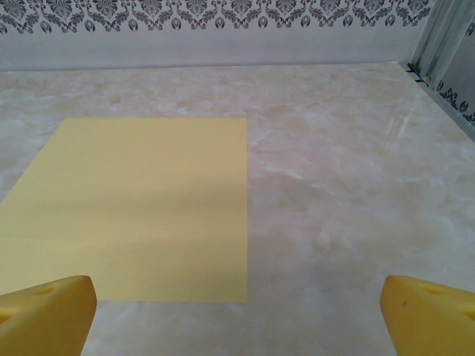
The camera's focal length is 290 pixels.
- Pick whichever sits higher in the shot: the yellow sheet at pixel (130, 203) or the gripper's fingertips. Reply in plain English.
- In the shot, the yellow sheet at pixel (130, 203) appears higher than the gripper's fingertips.
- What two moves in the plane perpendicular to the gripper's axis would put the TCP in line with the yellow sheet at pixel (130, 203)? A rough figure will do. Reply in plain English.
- Go 0.08 m left and 0.04 m down.
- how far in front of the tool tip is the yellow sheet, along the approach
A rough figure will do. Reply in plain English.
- I'd say 0.13 m.
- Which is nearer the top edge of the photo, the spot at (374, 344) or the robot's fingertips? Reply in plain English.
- The robot's fingertips are nearer the top of the photo than the spot at (374, 344).
